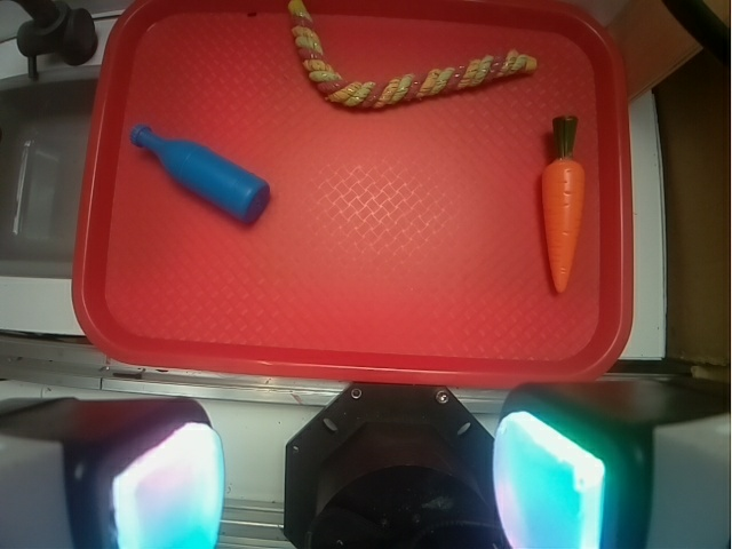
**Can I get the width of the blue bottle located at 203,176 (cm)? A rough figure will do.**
3cm, roughly.

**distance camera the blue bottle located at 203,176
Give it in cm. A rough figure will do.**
Approximately 27cm.

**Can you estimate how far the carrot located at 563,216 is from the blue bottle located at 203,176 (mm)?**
About 268mm.

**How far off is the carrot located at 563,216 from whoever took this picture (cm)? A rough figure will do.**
Estimated at 27cm.

